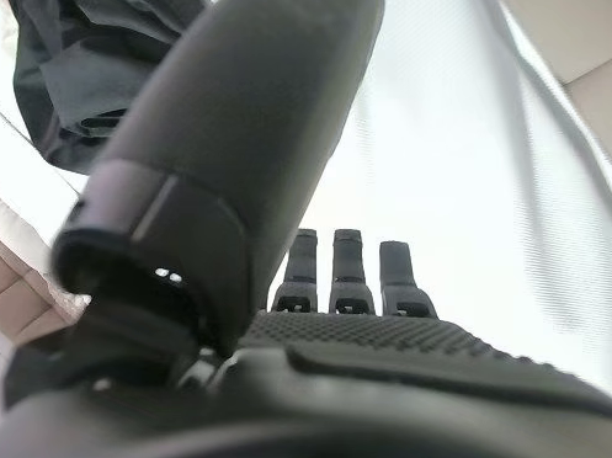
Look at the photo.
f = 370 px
[request] Which is closer to where the photo was taken from, the spot at (76, 33) or the spot at (489, 328)?
[reply] The spot at (76, 33).
[request] Which one is deeper in the image, the spot at (331, 206) or the spot at (118, 91)?
[reply] The spot at (331, 206).
[request] the depth at the spot at (471, 320)?
[reply] About 47.3 centimeters.
[request] Taking depth into account, what's the distance between the spot at (471, 320) and the spot at (489, 328)?
[reply] About 2.3 centimeters.
